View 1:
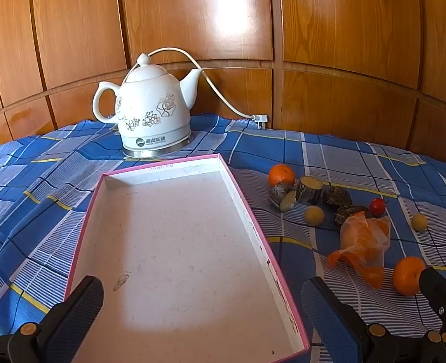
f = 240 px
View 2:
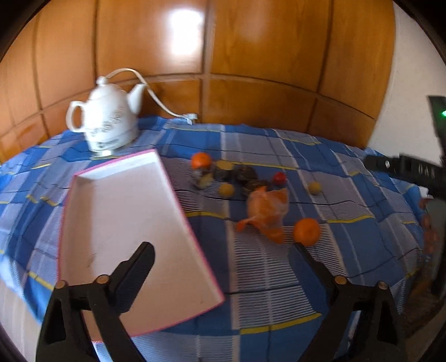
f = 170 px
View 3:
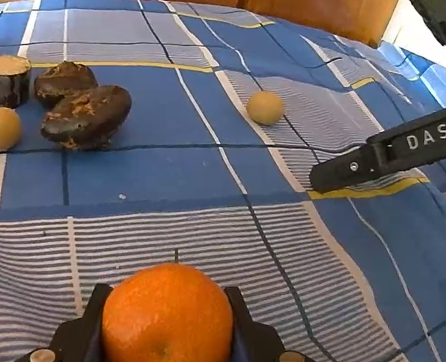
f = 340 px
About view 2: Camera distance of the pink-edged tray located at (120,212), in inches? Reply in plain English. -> The range from the camera to the pink-edged tray located at (120,212) is 9.1 in.
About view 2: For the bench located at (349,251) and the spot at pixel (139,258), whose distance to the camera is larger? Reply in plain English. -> Given the bench located at (349,251) and the spot at pixel (139,258), the farther one from the lens is the bench located at (349,251).
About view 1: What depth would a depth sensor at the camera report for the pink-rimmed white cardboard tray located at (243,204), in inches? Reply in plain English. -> In camera coordinates, the pink-rimmed white cardboard tray located at (243,204) has a depth of 10.4 in.
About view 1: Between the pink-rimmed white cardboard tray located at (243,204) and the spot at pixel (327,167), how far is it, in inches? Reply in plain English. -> Measured point to point, the spot at pixel (327,167) and the pink-rimmed white cardboard tray located at (243,204) are 8.8 in apart.
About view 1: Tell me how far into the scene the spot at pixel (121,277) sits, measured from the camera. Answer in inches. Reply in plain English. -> Seen from the camera, the spot at pixel (121,277) lies at a depth of 8.2 in.
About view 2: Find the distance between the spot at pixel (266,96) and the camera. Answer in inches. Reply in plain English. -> The distance from the camera to the spot at pixel (266,96) comes out to 18.6 in.
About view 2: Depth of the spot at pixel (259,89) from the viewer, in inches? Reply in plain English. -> By my estimate, the spot at pixel (259,89) is 17.9 in from the camera.
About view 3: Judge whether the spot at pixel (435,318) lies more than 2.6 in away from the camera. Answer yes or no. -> yes
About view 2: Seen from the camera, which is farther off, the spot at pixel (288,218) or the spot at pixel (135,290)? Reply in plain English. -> Between the spot at pixel (288,218) and the spot at pixel (135,290), the one lying at greater depth is the spot at pixel (288,218).
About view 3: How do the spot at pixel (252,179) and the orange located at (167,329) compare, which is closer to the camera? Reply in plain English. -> Measured from the camera, the closer of the spot at pixel (252,179) and the orange located at (167,329) is the orange located at (167,329).
